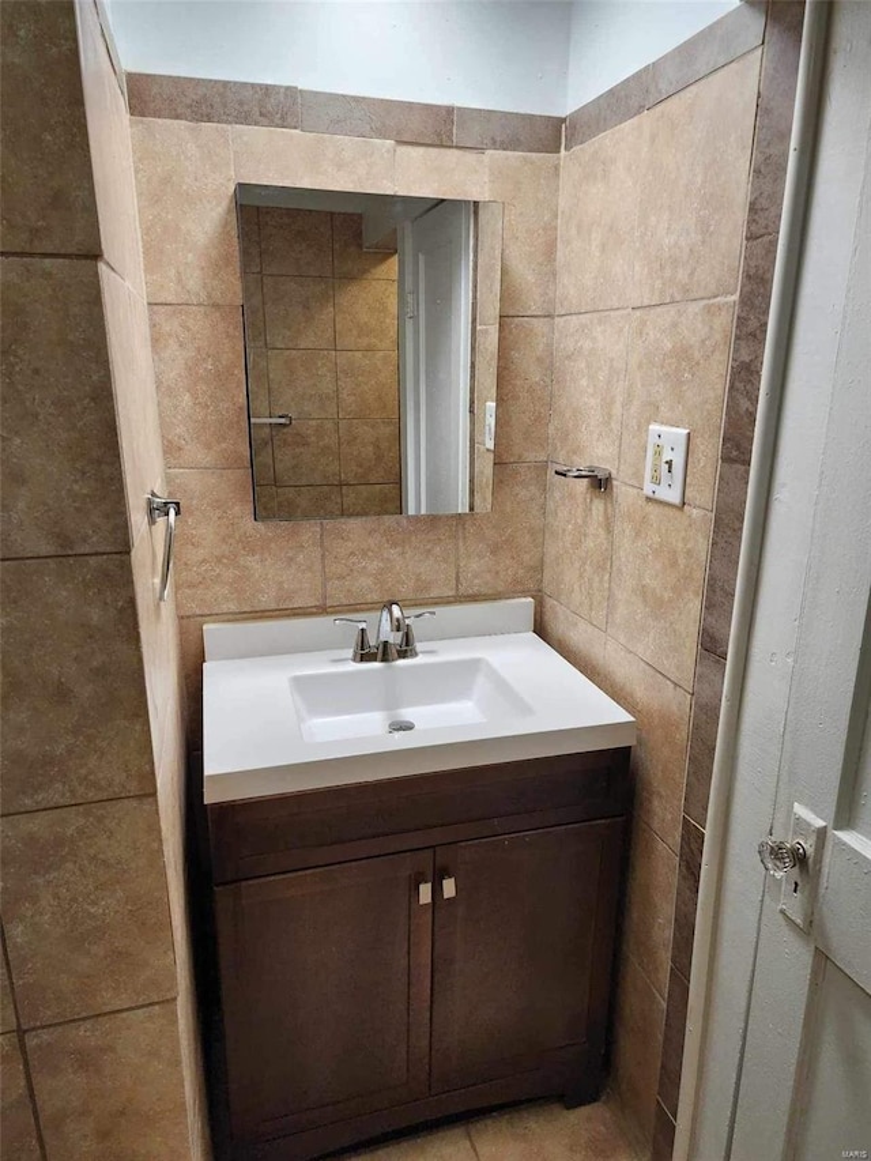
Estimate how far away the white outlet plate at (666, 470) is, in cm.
124.1
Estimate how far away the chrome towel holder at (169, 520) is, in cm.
108.6
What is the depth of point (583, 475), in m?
1.46
